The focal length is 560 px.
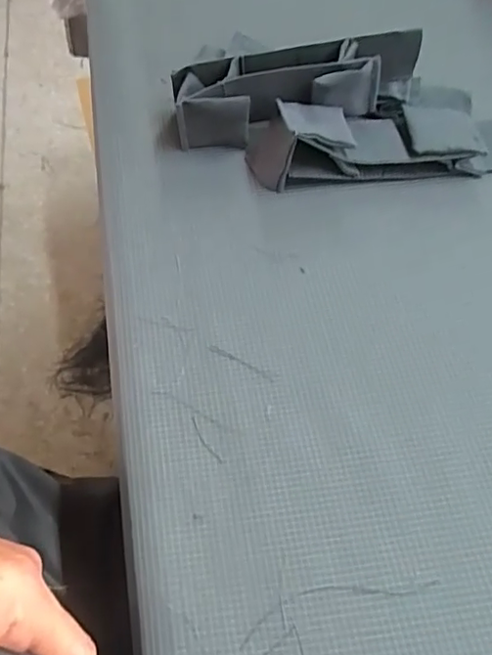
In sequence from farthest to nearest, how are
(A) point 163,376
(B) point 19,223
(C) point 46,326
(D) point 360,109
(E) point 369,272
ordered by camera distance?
(B) point 19,223, (C) point 46,326, (D) point 360,109, (E) point 369,272, (A) point 163,376

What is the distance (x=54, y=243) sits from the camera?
53.76 inches

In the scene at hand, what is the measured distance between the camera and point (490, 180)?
407mm

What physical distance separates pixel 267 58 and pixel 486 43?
9.13 inches

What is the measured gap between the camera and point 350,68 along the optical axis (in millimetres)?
375

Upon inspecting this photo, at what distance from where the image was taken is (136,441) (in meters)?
0.313

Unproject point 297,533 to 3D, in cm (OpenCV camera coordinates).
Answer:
(2.5, 10.3, 30.0)

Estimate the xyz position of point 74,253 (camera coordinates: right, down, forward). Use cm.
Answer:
(-42.9, -18.6, 135.7)

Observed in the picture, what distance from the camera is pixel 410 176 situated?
0.403 meters

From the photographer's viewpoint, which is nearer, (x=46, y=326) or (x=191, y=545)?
(x=191, y=545)

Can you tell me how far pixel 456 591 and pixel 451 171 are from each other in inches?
10.61

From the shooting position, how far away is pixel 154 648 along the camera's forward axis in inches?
10.72

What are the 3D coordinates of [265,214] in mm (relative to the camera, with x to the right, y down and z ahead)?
(14, -81, 392)

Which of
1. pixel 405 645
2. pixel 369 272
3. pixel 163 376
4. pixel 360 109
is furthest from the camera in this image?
pixel 360 109

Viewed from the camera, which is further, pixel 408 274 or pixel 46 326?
pixel 46 326

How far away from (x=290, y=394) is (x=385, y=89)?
0.809 ft

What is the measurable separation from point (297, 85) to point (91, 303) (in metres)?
0.980

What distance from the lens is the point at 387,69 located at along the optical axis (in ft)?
1.365

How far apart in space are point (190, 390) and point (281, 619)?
121 millimetres

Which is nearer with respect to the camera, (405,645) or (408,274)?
(405,645)

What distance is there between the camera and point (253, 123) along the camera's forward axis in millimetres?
421

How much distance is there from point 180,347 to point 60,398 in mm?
912

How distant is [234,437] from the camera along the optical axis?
31.9 centimetres
